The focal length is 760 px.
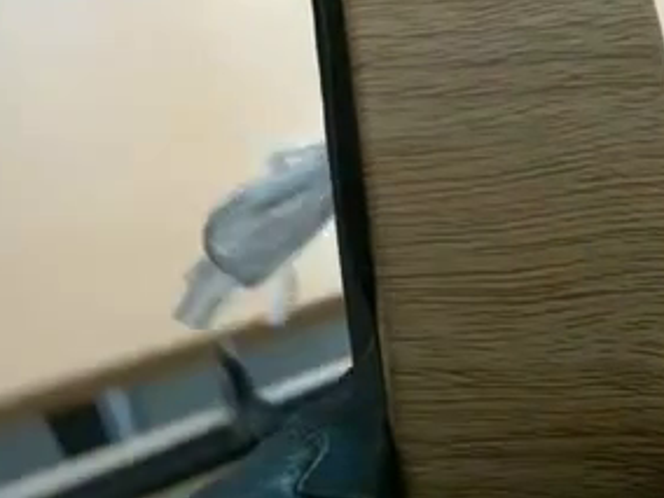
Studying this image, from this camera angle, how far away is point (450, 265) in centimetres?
7.7

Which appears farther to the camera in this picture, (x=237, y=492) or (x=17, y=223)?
(x=17, y=223)

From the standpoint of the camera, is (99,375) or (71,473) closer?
(71,473)

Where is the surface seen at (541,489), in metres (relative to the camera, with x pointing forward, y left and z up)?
(0.077, -0.022, -0.025)

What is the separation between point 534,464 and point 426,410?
0.041ft

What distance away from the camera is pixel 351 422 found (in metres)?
0.076

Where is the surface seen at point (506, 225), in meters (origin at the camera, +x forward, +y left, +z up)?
(0.077, -0.018, 0.002)

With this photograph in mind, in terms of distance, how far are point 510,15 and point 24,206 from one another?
71.9cm

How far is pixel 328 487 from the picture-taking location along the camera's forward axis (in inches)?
2.54

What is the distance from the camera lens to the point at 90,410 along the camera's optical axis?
22.76 inches

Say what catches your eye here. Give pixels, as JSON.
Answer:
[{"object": "cord", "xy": [265, 227]}]

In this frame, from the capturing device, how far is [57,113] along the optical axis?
0.857 metres

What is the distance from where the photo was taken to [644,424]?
0.075 metres

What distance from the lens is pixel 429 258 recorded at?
7.7 cm

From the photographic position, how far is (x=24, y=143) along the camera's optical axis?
817 millimetres

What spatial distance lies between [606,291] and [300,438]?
0.111ft

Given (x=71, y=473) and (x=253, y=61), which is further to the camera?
(x=253, y=61)
